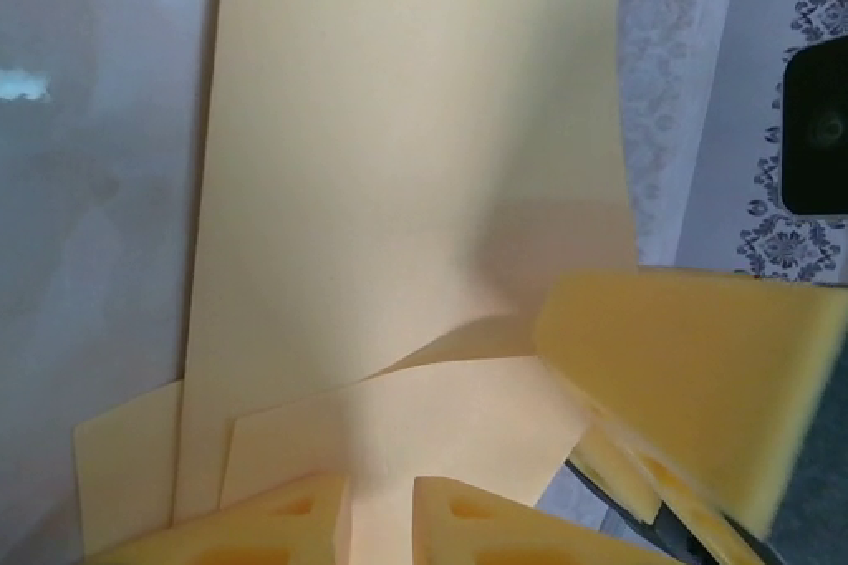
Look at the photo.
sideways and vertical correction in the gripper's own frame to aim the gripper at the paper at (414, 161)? Right 0.4 cm, up 4.5 cm
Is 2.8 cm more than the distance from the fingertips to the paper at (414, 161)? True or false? False
